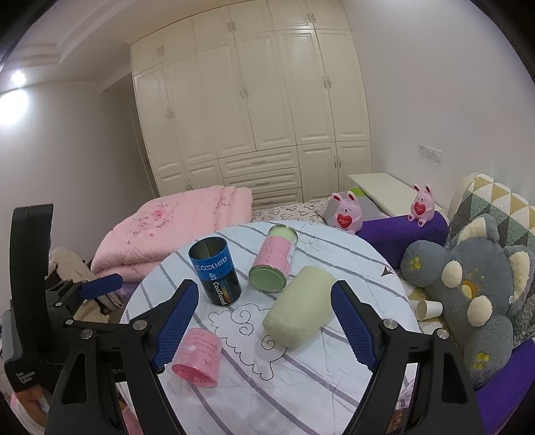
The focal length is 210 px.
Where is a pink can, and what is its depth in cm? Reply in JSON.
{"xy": [270, 271], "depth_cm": 32.8}
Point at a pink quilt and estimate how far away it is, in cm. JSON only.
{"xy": [166, 224], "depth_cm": 111.5}
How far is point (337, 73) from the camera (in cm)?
144.6
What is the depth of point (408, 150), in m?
1.148
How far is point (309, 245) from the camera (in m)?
0.452
